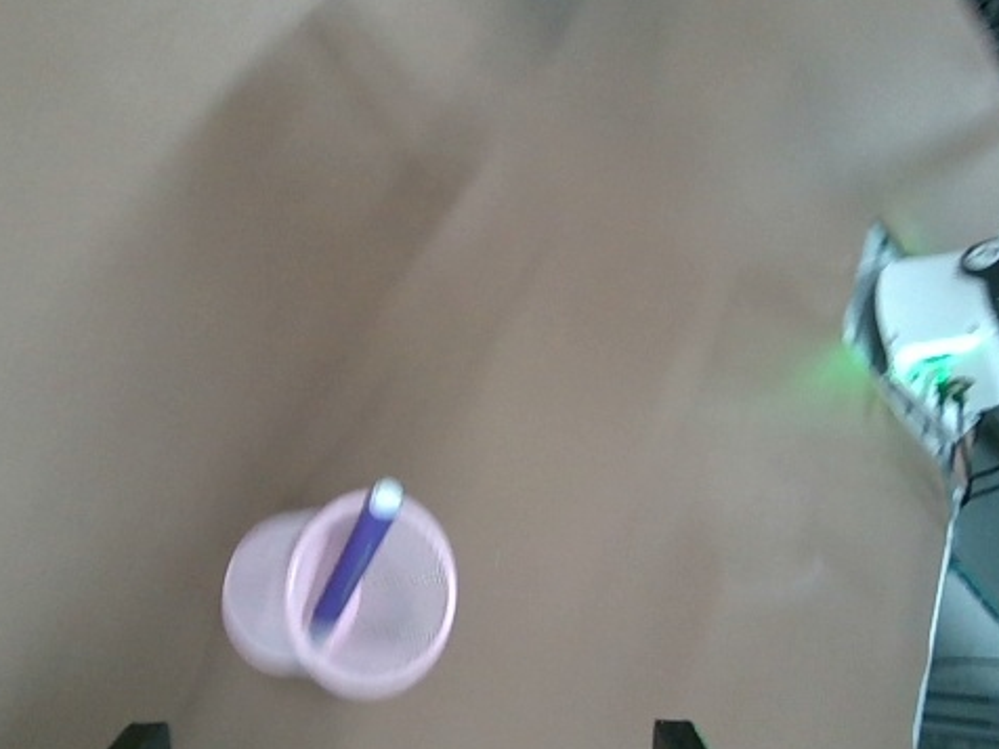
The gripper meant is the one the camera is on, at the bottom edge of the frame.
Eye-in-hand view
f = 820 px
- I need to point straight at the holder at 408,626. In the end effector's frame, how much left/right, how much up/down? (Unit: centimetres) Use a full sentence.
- The sideways and vertical offset from the gripper's axis to the holder at 408,626 is 1.9 cm to the left and 5.6 cm down.
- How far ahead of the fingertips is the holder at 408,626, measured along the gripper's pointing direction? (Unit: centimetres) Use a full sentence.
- The axial distance from the jaws to the holder at 408,626 is 23.8 cm.
